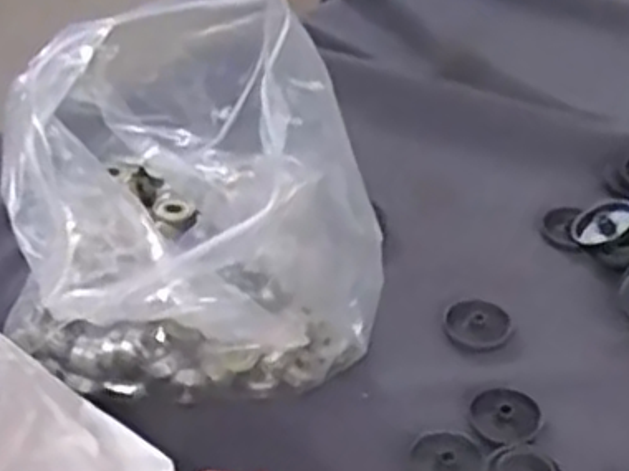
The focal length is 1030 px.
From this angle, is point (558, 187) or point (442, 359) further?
point (558, 187)

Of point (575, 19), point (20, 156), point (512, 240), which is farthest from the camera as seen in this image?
point (575, 19)

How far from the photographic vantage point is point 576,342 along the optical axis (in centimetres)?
52.0

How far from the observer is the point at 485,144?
0.635 metres

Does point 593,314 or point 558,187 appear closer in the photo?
point 593,314

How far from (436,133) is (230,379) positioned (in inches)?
8.83

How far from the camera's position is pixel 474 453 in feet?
1.514

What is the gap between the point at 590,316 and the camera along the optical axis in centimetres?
53.3

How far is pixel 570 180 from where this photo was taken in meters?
0.629

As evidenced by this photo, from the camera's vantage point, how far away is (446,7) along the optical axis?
79.6 centimetres

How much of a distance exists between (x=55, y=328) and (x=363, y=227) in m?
0.153

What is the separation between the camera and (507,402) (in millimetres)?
483

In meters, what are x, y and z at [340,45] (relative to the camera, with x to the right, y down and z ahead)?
(0.016, -0.126, 0.695)

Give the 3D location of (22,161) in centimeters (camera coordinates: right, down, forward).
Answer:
(-12.4, -3.2, 43.2)

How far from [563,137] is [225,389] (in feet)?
0.932

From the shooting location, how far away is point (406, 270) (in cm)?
55.6

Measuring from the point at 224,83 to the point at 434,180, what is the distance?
0.148m

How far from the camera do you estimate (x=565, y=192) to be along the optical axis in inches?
24.59

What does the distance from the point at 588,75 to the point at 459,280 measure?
234mm

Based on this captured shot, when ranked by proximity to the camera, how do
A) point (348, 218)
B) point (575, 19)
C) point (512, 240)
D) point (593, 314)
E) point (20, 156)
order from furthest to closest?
point (575, 19)
point (512, 240)
point (593, 314)
point (348, 218)
point (20, 156)

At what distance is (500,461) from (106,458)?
175 mm

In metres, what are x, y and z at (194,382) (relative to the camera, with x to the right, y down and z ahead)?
(-0.056, 0.069, 0.478)
